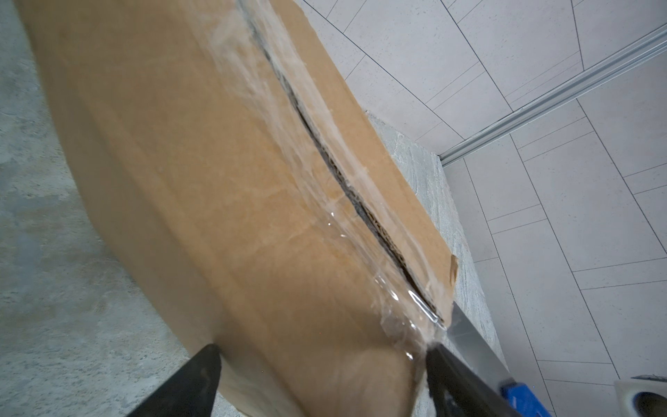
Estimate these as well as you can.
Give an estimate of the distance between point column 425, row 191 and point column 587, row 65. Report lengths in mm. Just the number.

417

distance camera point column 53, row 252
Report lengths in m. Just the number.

0.156

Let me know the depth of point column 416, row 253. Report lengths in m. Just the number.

0.120

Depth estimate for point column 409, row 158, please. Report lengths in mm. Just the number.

577

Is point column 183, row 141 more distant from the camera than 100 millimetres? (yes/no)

No

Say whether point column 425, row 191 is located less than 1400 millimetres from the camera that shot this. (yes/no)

Yes

